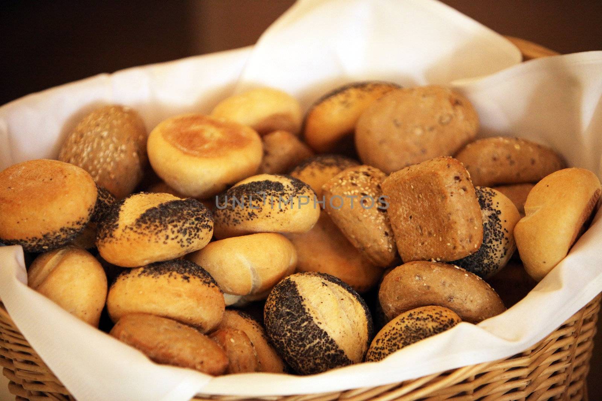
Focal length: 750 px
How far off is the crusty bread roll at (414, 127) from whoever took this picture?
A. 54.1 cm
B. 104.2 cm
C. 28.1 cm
A
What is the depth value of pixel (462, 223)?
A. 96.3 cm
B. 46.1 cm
B
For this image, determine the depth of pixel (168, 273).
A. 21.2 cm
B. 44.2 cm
B
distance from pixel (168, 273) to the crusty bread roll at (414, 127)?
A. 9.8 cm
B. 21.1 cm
B
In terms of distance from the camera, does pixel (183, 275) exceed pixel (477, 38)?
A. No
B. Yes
A
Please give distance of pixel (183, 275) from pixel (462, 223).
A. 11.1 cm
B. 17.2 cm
B
